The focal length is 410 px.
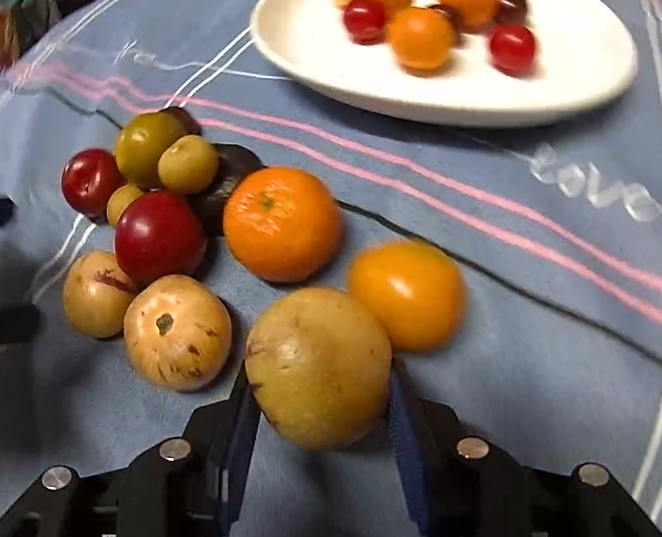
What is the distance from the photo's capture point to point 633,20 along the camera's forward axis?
8.75 inches

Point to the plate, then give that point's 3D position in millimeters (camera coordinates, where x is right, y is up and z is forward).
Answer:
[587,76], at (151, 112, 189)

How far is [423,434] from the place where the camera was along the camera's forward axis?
0.269 feet

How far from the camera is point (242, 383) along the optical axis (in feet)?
0.34

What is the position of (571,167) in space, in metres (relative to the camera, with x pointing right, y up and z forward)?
(0.118, 0.050, 0.174)

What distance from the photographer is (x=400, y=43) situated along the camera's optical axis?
204 mm

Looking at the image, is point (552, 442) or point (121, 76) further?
point (121, 76)

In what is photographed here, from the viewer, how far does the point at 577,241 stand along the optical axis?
15.5 cm

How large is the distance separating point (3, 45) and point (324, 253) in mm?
2101

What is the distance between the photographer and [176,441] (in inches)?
3.04

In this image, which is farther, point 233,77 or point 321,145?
point 233,77

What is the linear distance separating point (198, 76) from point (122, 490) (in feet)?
0.91

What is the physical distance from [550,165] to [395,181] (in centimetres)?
7.9

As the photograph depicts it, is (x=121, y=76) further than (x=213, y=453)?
Yes

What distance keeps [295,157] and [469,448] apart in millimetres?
168

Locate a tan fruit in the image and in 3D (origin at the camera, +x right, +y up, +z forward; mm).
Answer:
(318, 365), at (-3, -24, 99)

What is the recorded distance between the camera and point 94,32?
367mm

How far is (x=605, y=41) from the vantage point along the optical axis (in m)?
0.20

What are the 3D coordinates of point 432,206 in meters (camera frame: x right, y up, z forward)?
(0.045, 0.027, 0.177)
